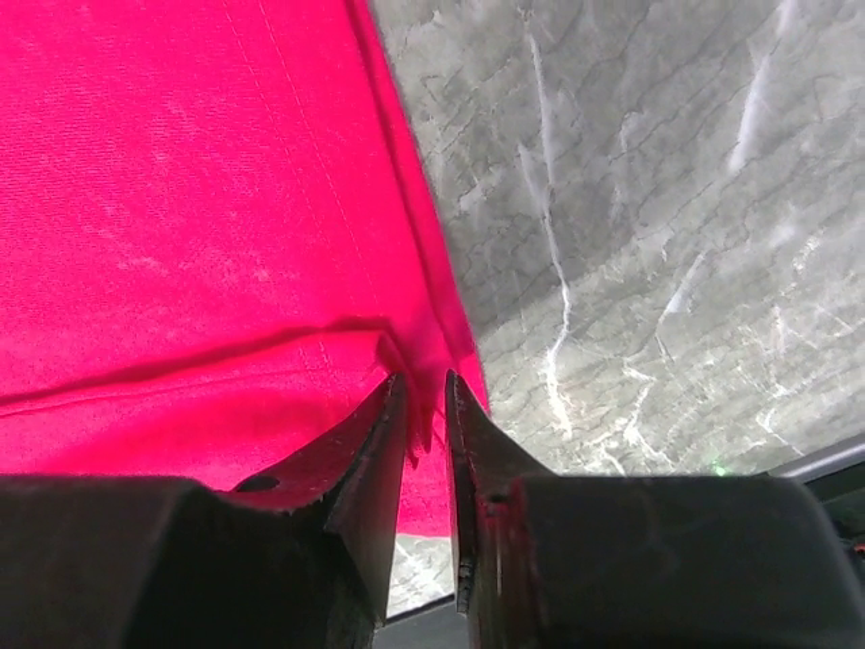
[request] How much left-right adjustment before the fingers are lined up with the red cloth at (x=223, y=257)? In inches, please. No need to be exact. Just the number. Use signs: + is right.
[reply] -2
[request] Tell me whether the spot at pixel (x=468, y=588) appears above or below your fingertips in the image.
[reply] below
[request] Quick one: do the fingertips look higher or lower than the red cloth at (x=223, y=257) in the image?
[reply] lower
